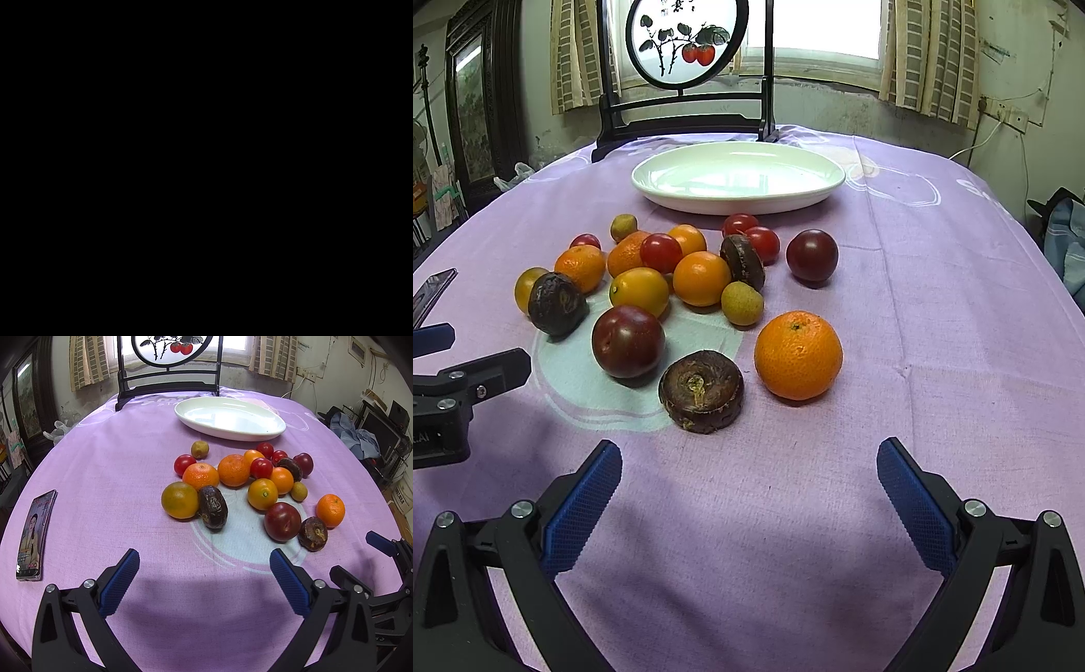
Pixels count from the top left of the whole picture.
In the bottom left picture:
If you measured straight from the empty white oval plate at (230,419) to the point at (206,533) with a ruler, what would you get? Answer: around 30.1 centimeters
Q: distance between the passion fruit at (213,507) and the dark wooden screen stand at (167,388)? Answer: around 52.7 centimeters
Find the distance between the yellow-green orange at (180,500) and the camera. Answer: around 15.3 centimeters
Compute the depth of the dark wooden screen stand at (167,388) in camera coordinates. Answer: around 43.6 centimeters
